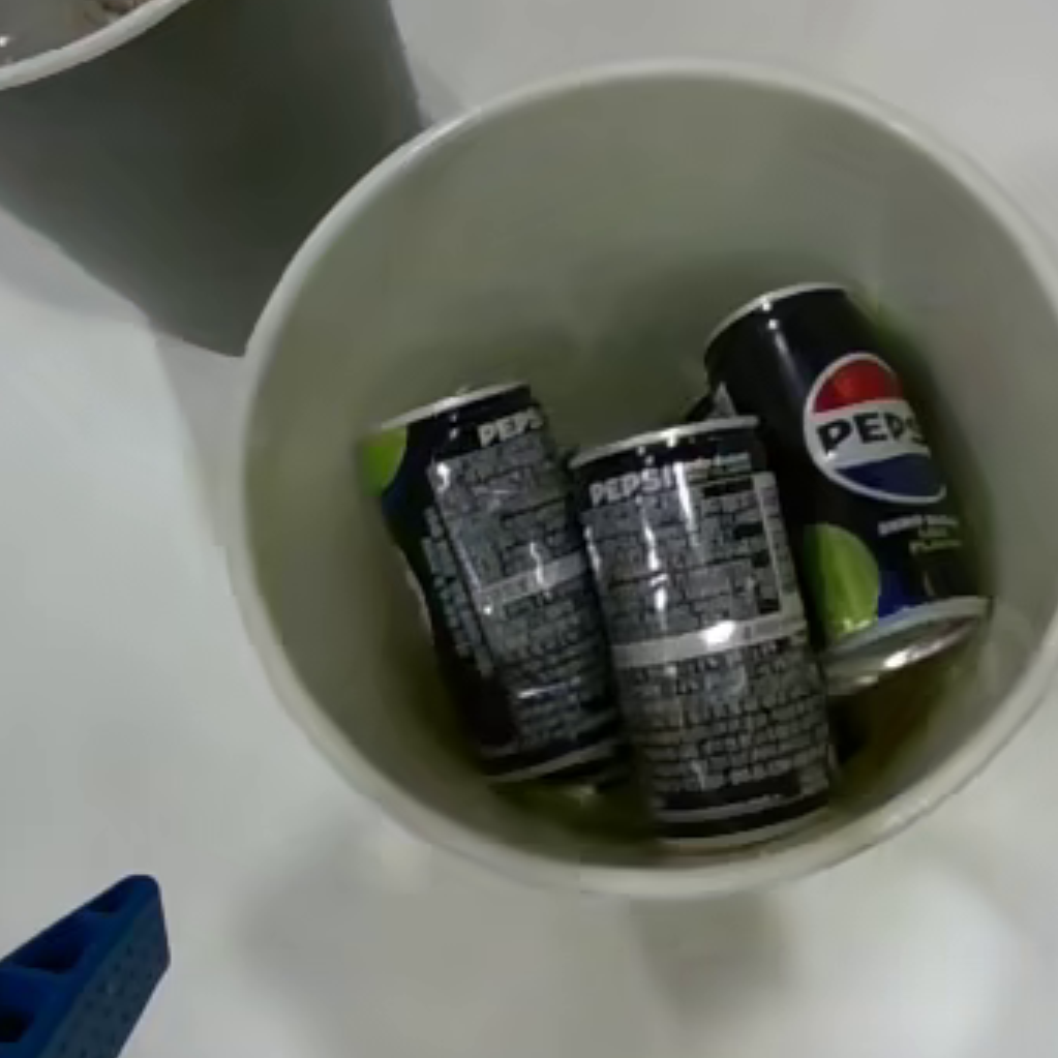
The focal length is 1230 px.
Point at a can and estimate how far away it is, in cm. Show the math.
Pixel: (721, 687)
Opposite edges: (613, 657), (803, 612)
Apparent span = sqrt((803 - 613)^2 + (657 - 612)^2) = 195 px
Actual span ≈ 5.1 cm
Distance = focal length * actual span / apparent span = 1230 * 5.1 / 195 = 32.2 cm
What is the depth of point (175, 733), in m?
0.510
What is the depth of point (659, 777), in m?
0.314
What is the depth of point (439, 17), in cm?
60.1
